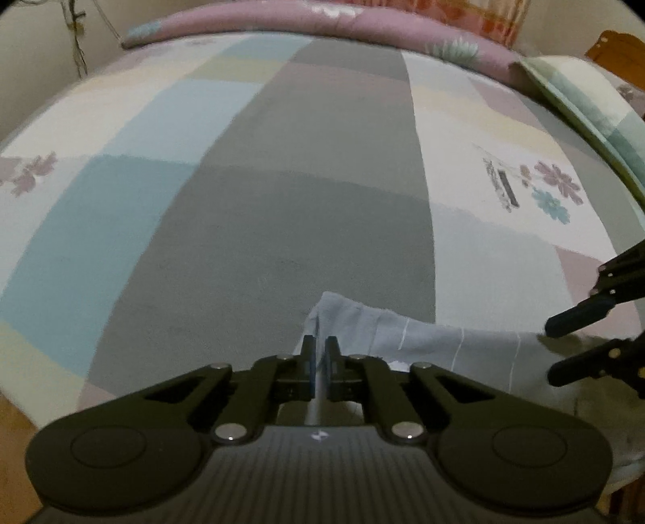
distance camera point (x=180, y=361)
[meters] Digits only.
0.170
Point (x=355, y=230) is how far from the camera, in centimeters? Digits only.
24.3
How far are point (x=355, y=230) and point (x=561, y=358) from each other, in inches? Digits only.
8.5
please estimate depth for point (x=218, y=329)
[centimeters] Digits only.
18.5
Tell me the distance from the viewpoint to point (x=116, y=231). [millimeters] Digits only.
223
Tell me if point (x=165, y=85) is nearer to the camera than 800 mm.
yes
